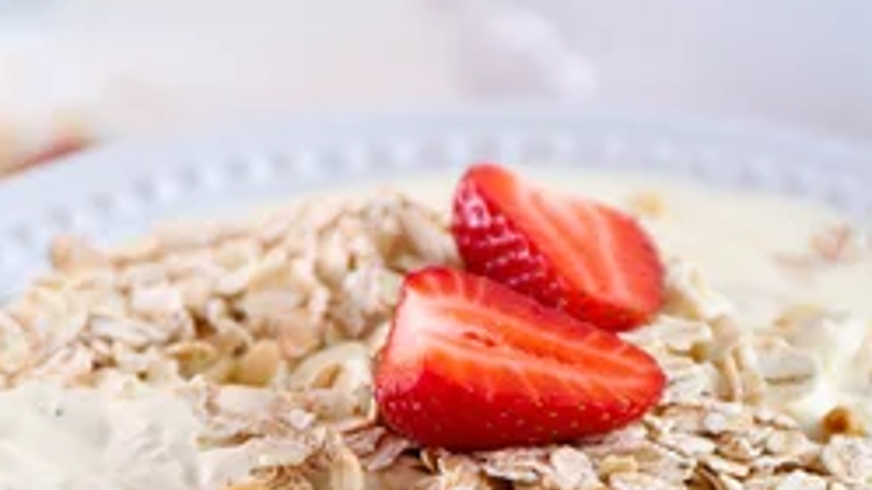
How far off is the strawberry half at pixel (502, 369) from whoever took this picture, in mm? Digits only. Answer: 538
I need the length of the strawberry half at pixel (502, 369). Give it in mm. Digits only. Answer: 35
